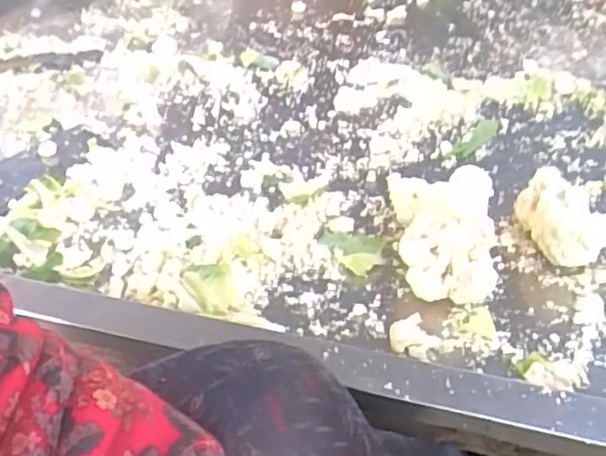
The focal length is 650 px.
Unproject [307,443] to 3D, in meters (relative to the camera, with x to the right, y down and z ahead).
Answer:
(0.002, 0.106, 0.321)

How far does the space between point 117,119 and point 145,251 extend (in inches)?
10.70

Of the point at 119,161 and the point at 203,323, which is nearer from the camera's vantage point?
the point at 203,323

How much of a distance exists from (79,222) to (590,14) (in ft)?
2.70

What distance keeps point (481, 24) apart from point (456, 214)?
0.58 metres

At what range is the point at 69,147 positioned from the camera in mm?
751

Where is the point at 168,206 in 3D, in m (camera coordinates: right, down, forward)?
(-0.136, -0.022, 0.659)

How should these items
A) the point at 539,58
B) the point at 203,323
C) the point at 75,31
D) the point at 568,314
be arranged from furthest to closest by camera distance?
1. the point at 75,31
2. the point at 539,58
3. the point at 568,314
4. the point at 203,323

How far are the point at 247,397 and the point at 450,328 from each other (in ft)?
0.76

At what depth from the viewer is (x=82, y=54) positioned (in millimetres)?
956

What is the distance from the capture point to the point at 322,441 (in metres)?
0.33

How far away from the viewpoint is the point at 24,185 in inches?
27.25

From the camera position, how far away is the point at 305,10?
3.458ft

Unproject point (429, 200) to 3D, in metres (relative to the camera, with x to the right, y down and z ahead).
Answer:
(0.112, -0.024, 0.571)

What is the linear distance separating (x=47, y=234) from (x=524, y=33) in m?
0.72

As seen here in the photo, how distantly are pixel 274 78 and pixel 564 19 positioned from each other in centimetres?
47.5

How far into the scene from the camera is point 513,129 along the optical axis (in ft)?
2.43

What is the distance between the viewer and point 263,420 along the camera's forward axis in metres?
0.32

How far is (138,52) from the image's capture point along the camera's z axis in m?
0.94

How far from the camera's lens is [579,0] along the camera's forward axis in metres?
1.04

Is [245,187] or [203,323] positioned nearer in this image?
[203,323]

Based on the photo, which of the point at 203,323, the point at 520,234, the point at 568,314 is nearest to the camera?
the point at 203,323

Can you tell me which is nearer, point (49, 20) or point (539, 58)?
point (539, 58)
